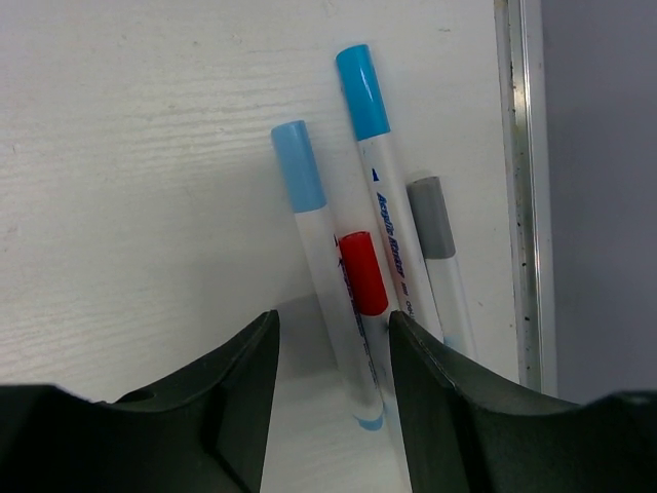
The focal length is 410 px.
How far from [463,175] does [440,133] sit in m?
0.019

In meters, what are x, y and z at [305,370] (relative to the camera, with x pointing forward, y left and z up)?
(0.160, 0.012, -0.046)

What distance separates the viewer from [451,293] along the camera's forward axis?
160 mm

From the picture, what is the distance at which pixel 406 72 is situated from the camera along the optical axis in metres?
0.148

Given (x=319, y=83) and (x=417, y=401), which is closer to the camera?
(x=417, y=401)

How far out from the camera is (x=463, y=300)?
16.4 centimetres

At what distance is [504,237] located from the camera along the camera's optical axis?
0.169 m

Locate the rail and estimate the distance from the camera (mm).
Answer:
[525, 155], 179 mm

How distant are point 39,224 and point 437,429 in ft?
0.444

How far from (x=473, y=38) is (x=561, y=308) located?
0.135 metres

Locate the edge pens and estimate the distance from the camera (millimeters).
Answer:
(386,205), 148 millimeters

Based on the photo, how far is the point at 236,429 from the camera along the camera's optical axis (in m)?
0.086

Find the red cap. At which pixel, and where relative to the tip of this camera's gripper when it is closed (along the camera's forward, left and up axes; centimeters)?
(362, 272), offset (-0.2, -1.1, 1.1)

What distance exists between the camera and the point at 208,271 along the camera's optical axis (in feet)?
0.476

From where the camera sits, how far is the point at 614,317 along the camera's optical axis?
0.594 ft

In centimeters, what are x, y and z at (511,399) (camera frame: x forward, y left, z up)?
(7.4, -3.2, -2.7)

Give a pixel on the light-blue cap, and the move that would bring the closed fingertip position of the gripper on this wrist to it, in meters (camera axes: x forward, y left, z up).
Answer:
(298,164), offset (-0.012, 0.012, 0.048)

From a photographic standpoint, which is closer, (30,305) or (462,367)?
(462,367)

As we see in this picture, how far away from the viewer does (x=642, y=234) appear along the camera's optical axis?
0.160 m

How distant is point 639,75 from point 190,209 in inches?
6.71
